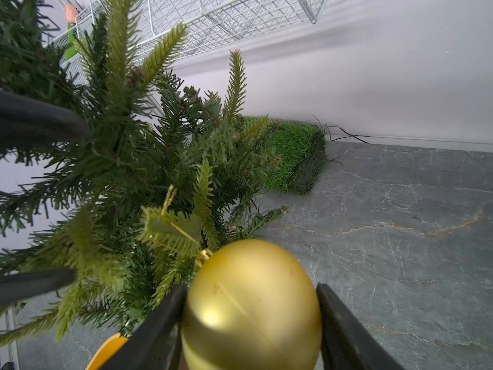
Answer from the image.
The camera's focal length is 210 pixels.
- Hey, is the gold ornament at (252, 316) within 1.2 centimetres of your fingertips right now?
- No.
